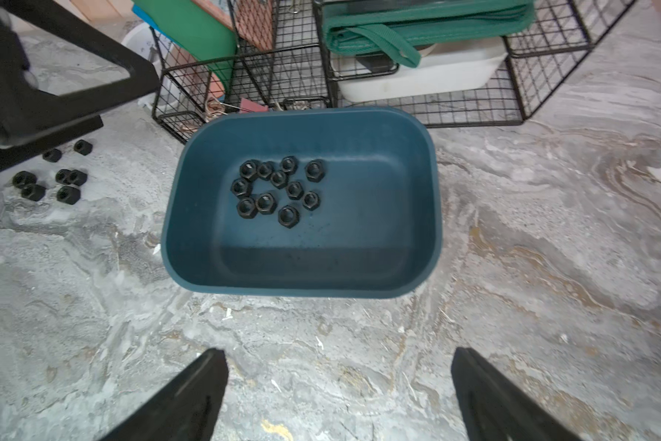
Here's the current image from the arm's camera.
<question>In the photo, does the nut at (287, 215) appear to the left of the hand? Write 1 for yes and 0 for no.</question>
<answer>1</answer>
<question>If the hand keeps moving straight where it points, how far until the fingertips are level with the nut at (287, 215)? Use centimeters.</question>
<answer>19.2cm</answer>
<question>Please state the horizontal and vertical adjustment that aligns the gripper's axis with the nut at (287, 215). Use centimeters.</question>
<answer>left by 6.4cm, down by 3.4cm</answer>
